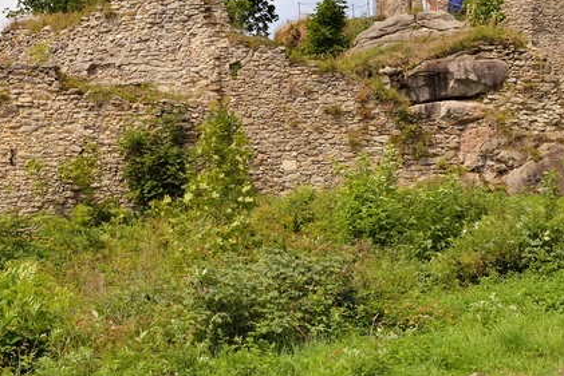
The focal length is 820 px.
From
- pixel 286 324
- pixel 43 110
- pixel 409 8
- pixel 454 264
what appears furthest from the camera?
pixel 409 8

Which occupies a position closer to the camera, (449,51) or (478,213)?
(478,213)

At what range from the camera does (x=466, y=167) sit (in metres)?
14.3

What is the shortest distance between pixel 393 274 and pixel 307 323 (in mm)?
1842

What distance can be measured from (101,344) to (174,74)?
8.15 meters

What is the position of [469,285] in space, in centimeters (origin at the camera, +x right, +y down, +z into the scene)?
(217, 111, 996)

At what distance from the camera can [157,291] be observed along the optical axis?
9539 millimetres

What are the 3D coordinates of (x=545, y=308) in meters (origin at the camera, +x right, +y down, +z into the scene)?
(2.76, 1.24, 9.06)

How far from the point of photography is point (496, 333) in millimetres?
8142

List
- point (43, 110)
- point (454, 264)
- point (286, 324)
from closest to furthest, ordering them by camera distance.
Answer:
point (286, 324) → point (454, 264) → point (43, 110)

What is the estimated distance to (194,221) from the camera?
41.4 ft

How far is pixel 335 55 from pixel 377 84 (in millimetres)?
5791

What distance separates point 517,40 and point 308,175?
4.54m

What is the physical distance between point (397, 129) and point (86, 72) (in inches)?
246

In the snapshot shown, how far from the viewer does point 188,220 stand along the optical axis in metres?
12.7

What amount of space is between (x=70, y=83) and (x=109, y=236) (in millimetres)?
3156

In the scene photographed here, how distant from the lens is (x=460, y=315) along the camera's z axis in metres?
8.87

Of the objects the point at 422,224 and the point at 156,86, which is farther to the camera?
the point at 156,86

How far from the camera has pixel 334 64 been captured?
49.9 ft

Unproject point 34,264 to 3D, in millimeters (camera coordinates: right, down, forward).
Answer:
(-3182, 970, 10566)

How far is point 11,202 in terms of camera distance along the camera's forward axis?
1362 centimetres

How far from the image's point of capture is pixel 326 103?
1495 centimetres

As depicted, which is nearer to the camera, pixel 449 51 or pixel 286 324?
pixel 286 324
